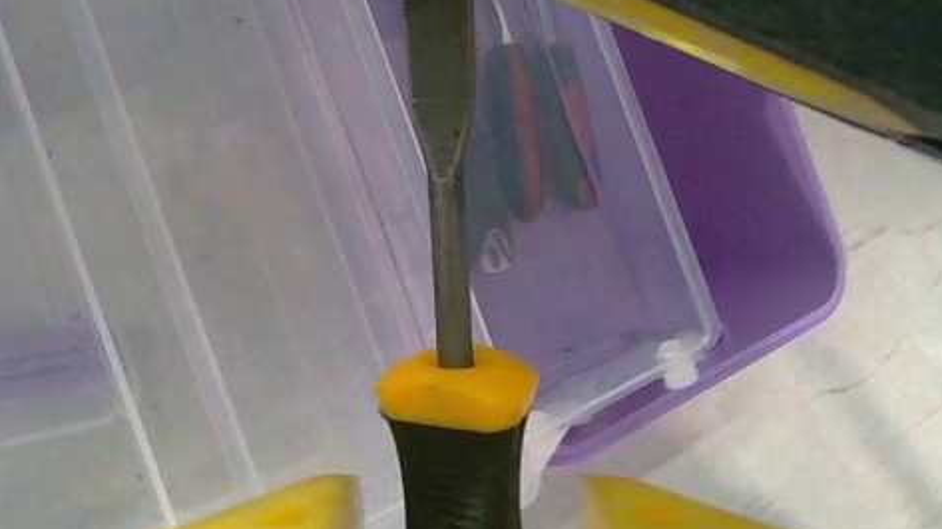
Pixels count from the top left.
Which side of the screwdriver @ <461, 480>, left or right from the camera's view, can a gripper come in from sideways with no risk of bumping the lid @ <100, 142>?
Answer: right
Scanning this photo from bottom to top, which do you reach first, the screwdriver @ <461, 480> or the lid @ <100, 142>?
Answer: the screwdriver
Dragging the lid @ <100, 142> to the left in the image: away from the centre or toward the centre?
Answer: away from the centre
